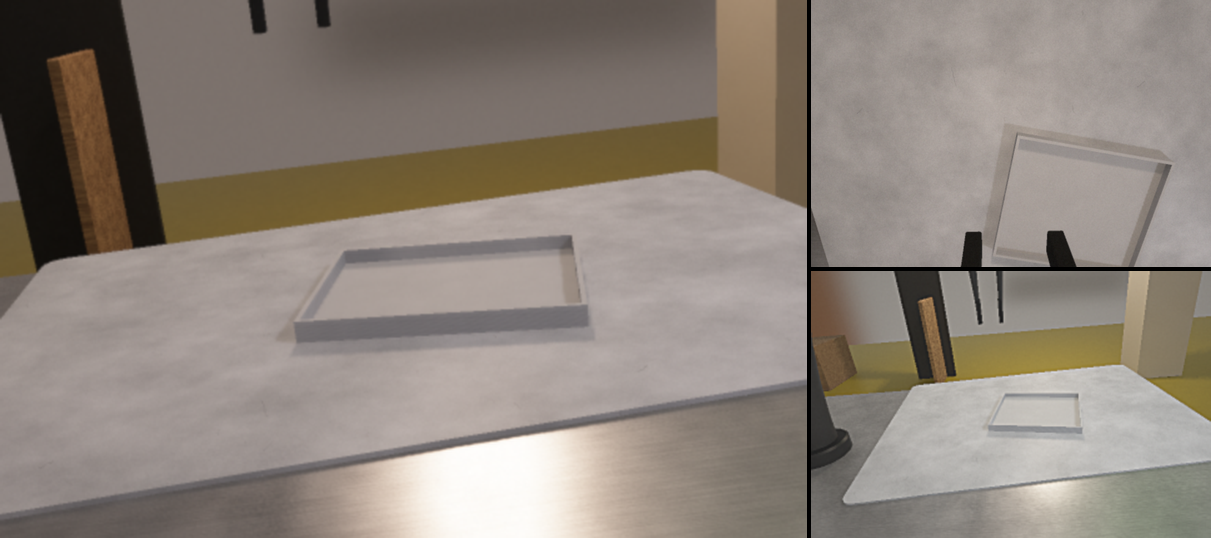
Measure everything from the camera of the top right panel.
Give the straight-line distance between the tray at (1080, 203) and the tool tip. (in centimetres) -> My estimate: 18.3 centimetres.
